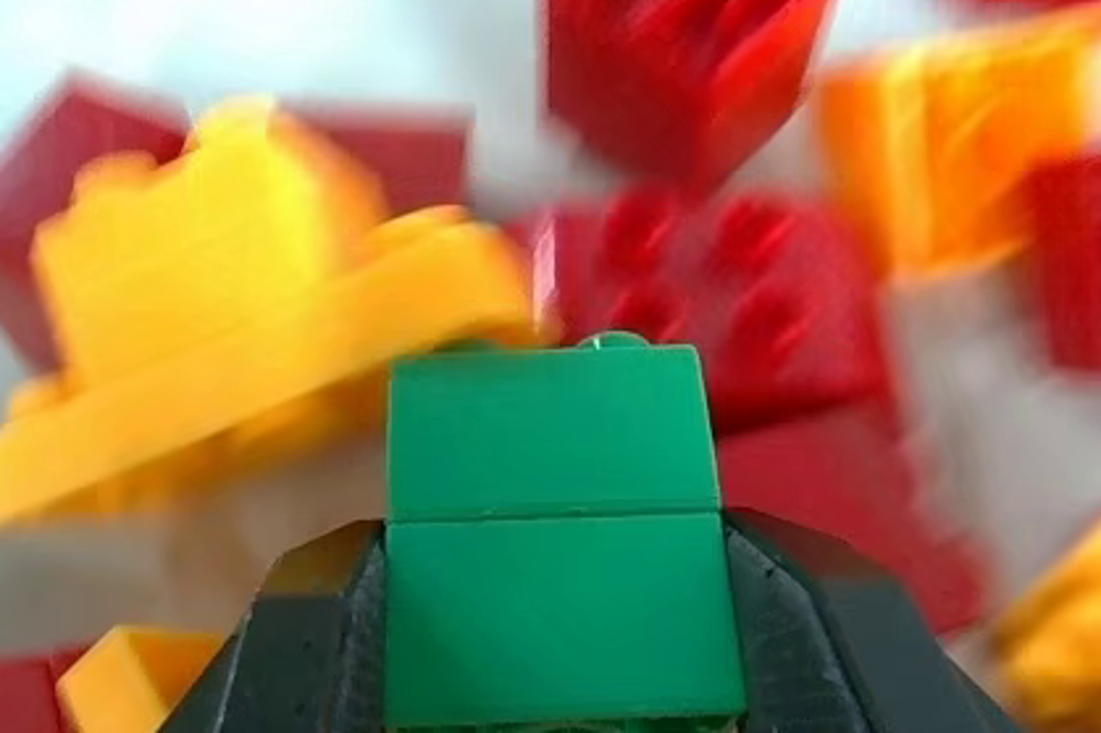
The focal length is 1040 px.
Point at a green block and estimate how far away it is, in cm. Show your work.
Position in the image: (597, 426)
Edges: (390, 432), (707, 421)
Span in pixels = sqrt((707 - 390)**2 + (432 - 421)**2) = 317 px
Physical span ~ 3.0 cm
Depth = focal length * physical span / span in pixels = 1040 * 3.0 / 317 = 9.8 cm
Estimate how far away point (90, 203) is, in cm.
10.8
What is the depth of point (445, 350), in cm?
10.6
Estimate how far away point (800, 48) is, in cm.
13.7
